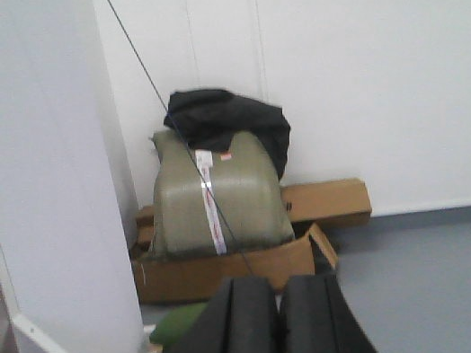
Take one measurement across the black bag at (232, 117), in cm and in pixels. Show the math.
Real size ≈ 29.2 cm
Opposite edges: (220, 152), (240, 95)
Size in the image = √((240 − 220)² + (152 − 95)²) = 60 px
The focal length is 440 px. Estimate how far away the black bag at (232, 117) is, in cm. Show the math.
Depth = focal length × real size / size in the image = 440 × 29.2 / 60 = 214.1 cm
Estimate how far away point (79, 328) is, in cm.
117.2
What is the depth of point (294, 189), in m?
2.347
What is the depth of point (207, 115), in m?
2.079
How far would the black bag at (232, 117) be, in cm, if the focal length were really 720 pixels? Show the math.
Depth = focal length × real size / size in the image = 720 × 29.2 / 60 = 350.4 cm
